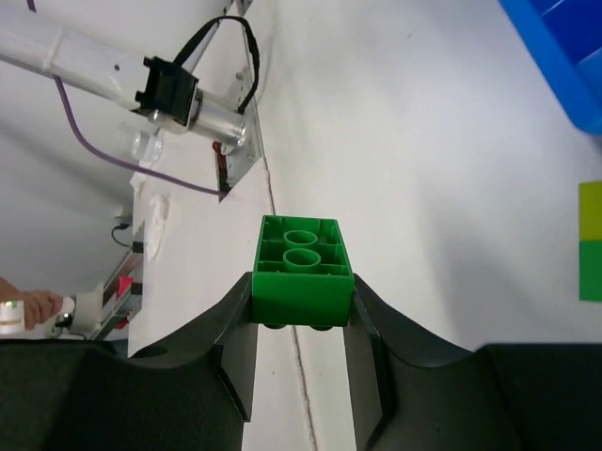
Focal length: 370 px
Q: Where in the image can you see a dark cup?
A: Not in the image
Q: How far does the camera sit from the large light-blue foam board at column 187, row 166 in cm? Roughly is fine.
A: Large light-blue foam board not visible
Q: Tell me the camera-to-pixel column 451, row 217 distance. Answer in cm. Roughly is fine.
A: 29
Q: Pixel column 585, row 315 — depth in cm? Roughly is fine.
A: 21
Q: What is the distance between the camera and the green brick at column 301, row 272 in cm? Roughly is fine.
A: 13
